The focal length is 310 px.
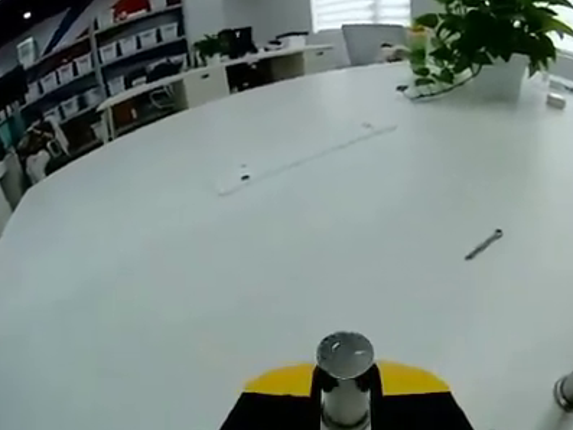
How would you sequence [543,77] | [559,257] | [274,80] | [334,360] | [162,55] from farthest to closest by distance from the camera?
[162,55] > [274,80] > [543,77] > [559,257] > [334,360]

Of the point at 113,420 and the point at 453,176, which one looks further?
the point at 453,176

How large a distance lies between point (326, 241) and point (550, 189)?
0.272 meters

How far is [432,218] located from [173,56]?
17.164 feet

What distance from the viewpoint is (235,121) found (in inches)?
23.65

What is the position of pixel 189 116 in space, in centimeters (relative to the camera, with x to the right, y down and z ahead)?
(-26.3, -26.0, 75.3)

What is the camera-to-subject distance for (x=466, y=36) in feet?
1.739

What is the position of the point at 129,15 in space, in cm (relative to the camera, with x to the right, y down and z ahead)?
(-269.4, -318.3, 365.5)

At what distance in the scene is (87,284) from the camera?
9.92 inches

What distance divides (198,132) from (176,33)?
4810mm

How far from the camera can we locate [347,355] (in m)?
0.096

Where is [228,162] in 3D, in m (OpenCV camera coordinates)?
(-0.083, -0.074, 0.424)

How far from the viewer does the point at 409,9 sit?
228.2 centimetres

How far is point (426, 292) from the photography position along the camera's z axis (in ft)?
0.607

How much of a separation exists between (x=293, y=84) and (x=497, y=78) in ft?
1.906

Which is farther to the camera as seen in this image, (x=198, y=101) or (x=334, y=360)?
(x=198, y=101)

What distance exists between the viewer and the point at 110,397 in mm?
153

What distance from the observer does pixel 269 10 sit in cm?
428.8

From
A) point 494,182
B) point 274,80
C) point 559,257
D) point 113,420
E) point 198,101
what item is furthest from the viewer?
point 274,80

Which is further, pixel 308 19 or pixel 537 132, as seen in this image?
pixel 308 19

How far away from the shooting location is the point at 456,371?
133 mm

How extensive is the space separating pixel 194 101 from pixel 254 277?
2.675 meters

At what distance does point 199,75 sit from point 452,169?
8.652ft
